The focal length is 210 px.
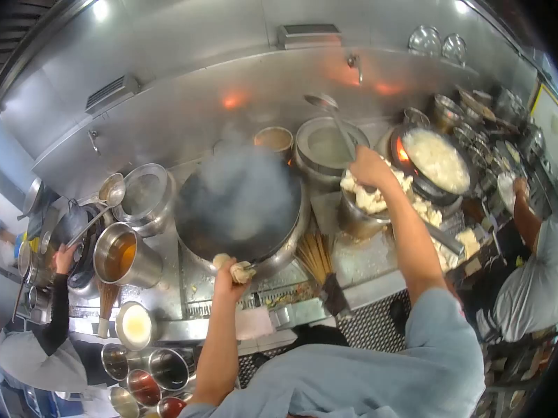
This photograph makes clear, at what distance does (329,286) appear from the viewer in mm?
627

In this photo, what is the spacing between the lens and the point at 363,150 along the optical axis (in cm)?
38.9

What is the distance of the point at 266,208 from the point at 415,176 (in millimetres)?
636

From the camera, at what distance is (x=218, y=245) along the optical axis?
2.083ft

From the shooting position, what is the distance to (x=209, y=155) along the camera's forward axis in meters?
0.777

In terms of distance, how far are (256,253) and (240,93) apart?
2.467 ft

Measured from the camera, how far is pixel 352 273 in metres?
0.705

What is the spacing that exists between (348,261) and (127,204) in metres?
0.965

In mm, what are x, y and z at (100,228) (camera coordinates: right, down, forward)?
(-835, 89, 745)

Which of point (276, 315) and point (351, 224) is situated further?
point (351, 224)

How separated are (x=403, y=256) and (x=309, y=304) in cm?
40.0

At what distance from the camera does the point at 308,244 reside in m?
0.714

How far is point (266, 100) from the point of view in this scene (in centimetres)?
94.9

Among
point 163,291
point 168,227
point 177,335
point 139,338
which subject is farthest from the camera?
point 168,227

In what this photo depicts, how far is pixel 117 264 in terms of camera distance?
0.639 m

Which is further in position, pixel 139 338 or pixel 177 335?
pixel 177 335

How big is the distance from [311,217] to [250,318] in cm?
44.1

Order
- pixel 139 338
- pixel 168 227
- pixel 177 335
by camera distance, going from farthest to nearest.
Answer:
pixel 168 227, pixel 177 335, pixel 139 338

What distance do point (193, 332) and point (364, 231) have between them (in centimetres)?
70.0

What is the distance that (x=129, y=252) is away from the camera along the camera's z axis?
2.208 feet

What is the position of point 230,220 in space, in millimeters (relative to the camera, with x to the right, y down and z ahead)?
(-149, 35, 647)

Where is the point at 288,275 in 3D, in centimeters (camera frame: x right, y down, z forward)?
(3.7, 24.5, 76.2)

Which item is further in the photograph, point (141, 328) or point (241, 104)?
point (241, 104)
